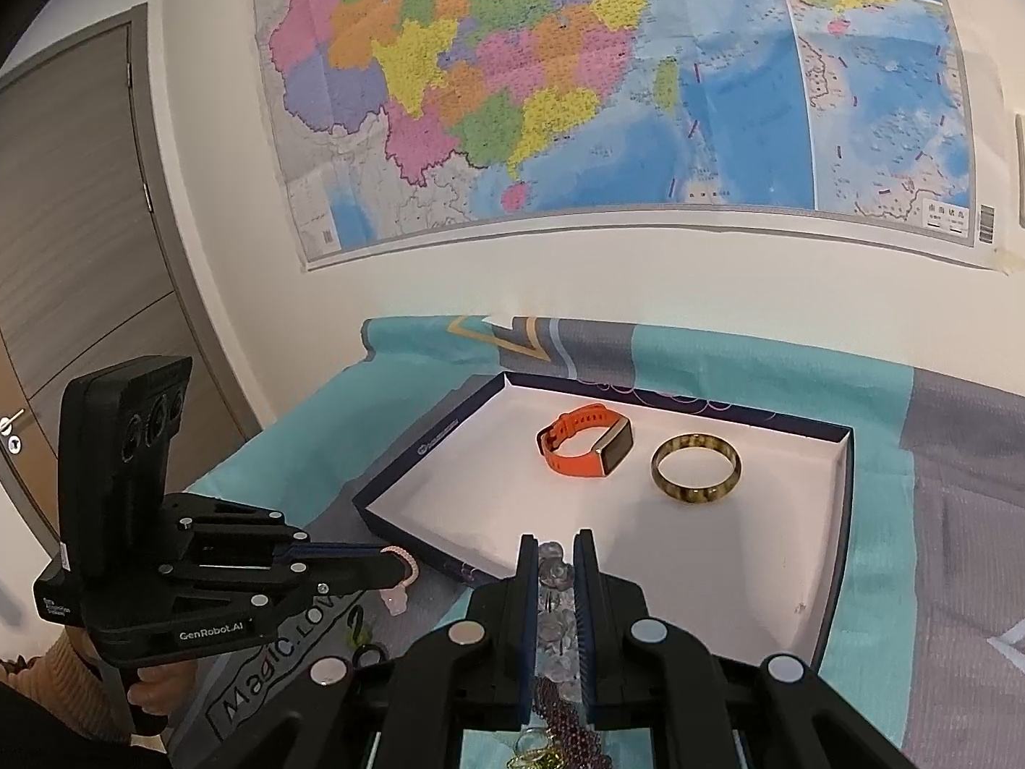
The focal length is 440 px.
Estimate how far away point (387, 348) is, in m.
0.60
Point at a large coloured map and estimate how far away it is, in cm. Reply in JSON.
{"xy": [447, 82], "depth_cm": 33.8}
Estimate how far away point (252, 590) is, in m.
0.14
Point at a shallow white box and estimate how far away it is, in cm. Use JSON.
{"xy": [744, 569], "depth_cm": 22.1}
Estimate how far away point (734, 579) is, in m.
0.22
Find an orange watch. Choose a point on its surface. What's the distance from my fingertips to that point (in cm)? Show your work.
Where the fingertips would meet: pixel (556, 559), depth ≈ 12.9 cm
Orange watch: pixel (615, 442), depth ≈ 30.1 cm
Ahead = object depth − fingertip depth = 30.1 − 12.9 = 17.2 cm
Right of the fingertips ≈ 4.2 cm
Down from the fingertips ≈ -3.3 cm
Total distance = √(ahead² + right² + down²) = √(17.2² + 4.2² + (-3.3)²) = 18.0 cm
